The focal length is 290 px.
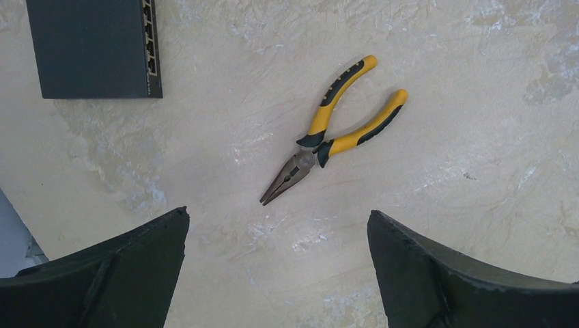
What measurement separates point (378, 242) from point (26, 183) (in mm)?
364

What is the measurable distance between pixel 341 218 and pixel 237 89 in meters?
0.157

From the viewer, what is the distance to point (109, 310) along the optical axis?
0.265 ft

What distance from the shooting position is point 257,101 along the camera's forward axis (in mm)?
271

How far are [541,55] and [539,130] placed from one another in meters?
0.063

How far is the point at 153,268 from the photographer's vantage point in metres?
0.107

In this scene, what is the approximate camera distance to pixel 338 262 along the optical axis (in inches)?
11.62

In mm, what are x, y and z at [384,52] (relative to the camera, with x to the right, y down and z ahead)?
(78, -99, 254)

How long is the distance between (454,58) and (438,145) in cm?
7.6

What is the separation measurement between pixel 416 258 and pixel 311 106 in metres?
0.196

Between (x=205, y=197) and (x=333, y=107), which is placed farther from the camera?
(x=205, y=197)

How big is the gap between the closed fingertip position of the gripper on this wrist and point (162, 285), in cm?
5.9

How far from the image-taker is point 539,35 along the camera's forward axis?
24.2 centimetres

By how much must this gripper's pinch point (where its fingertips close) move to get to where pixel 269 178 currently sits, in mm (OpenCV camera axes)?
(-16, -13, 136)

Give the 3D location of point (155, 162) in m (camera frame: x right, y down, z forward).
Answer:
(-0.138, -0.004, 0.290)

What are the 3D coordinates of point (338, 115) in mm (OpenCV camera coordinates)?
(40, -46, 268)

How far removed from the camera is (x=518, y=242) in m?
0.277

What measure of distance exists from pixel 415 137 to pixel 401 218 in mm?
78

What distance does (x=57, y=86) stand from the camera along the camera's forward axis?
25.7 centimetres

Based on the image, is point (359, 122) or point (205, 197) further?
point (205, 197)

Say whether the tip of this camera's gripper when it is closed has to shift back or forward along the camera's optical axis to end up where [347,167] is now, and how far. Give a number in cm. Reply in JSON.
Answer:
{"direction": "forward", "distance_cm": 12.8}

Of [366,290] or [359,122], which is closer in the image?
[359,122]

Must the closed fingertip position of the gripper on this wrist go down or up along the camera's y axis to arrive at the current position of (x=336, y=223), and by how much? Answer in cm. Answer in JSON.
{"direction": "down", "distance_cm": 3.1}

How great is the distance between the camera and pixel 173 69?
271 millimetres

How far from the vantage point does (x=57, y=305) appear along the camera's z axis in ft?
0.205
